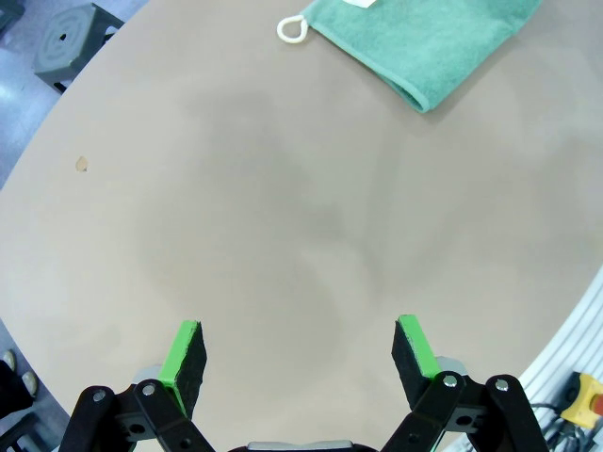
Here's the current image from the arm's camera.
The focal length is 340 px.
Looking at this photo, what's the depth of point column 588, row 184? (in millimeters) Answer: The depth is 282 mm.
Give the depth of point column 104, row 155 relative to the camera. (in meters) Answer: It's 0.314 m away.
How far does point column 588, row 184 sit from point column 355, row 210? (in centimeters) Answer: roughly 27.5 cm
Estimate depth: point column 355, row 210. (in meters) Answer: Point column 355, row 210 sits about 0.298 m away.
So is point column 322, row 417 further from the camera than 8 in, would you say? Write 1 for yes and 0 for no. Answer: 1
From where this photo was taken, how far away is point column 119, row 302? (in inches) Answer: That's 12.3 in.
